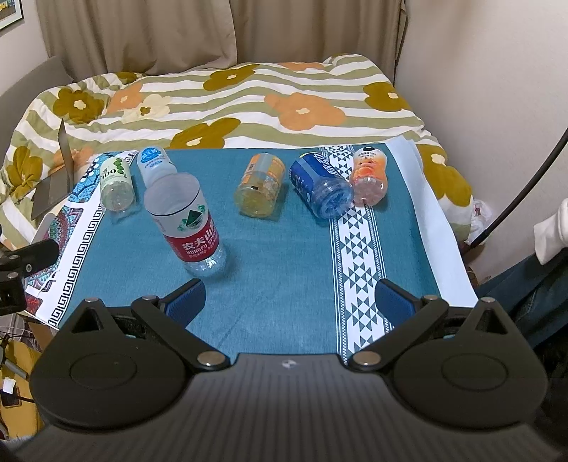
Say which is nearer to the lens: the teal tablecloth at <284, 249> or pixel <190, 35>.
the teal tablecloth at <284, 249>
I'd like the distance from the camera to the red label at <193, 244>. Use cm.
about 26.9 centimetres
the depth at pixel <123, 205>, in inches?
about 15.0 inches
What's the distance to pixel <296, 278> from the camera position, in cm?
about 32.1 centimetres
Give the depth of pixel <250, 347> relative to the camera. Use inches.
about 10.4 inches
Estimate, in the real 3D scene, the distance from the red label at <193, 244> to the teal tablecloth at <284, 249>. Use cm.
about 12.5 centimetres
